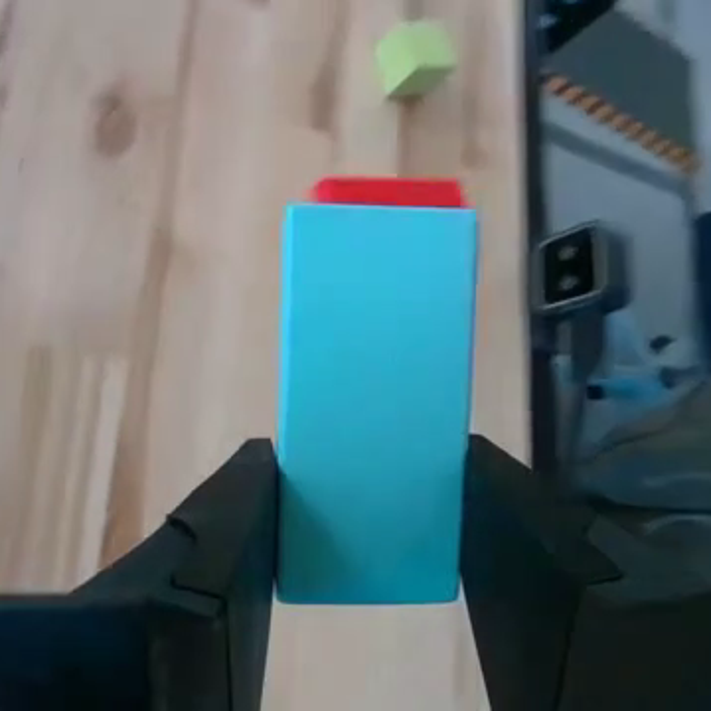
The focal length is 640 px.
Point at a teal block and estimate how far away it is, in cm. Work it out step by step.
Position in the image: (378, 283)
Endpoints: (369, 602), (381, 208)
Size in the image = √((381 - 369)² + (602 - 208)²) = 394 px
Actual size ≈ 6.2 cm
Depth = focal length · actual size / size in the image = 640 · 6.2 / 394 = 10.1 cm
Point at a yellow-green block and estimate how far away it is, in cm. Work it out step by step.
Position in the image: (413, 48)
Endpoints: (380, 66), (453, 49)
Size in the image = √((453 - 380)² + (66 - 49)²) = 75 px
Actual size ≈ 4.2 cm
Depth = focal length · actual size / size in the image = 640 · 4.2 / 75 = 35.8 cm
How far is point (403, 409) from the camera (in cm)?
9.8
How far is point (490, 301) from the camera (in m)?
0.38
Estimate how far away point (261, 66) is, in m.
0.34
